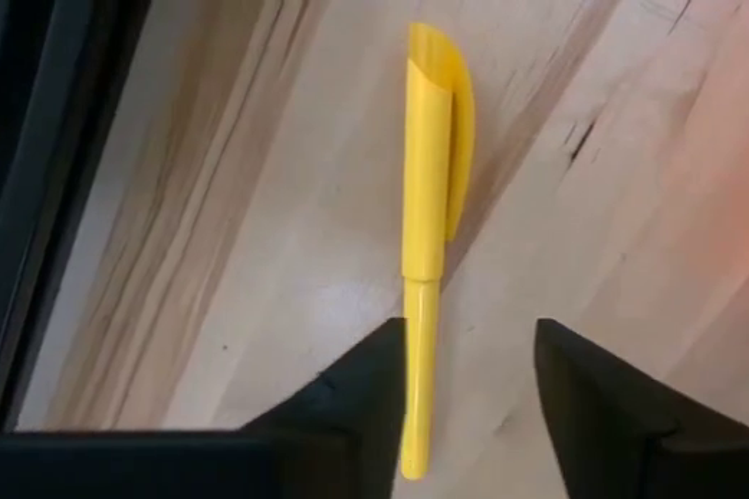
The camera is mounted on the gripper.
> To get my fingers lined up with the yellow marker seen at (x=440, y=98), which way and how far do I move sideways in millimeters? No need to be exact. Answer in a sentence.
Centering the tool tip on the yellow marker seen at (x=440, y=98) calls for a sideways translation of 9 millimetres to the left.
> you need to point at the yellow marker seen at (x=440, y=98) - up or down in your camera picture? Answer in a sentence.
In this camera frame, the fingers aim at the yellow marker seen at (x=440, y=98) once they move up.
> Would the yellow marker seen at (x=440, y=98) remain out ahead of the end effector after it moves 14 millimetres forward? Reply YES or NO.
YES.
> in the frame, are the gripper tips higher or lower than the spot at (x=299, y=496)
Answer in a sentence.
The gripper tips are higher in the frame.
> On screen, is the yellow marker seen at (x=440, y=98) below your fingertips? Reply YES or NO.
NO.
